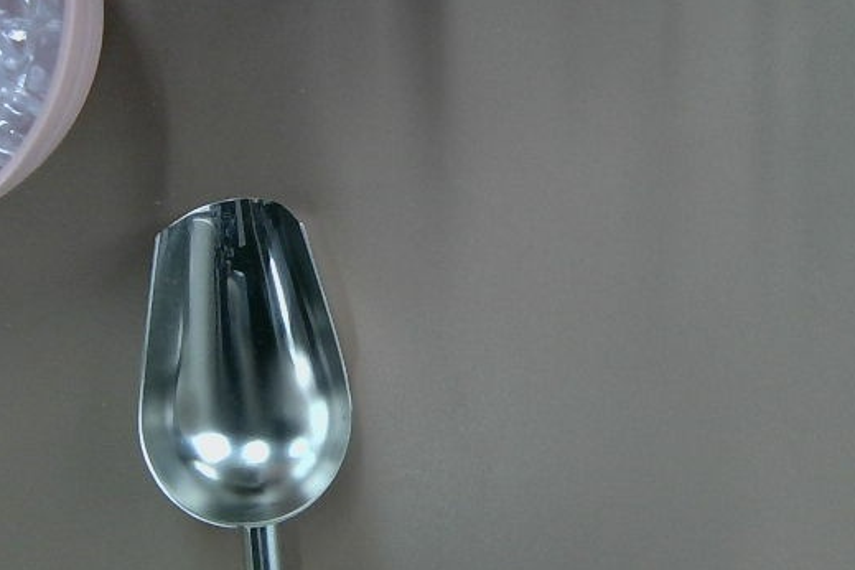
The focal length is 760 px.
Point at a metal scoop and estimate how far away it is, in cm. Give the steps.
Location: (244, 386)
Edges: (140, 420), (350, 420)
Span in the image = 350 − 140 = 210 px
Real span ≈ 9.6 cm
Distance from the camera = focal length × real span / span in the image = 760 × 9.6 / 210 = 34.7 cm
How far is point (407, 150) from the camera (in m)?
0.366
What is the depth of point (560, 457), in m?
0.385
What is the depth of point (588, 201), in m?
0.368
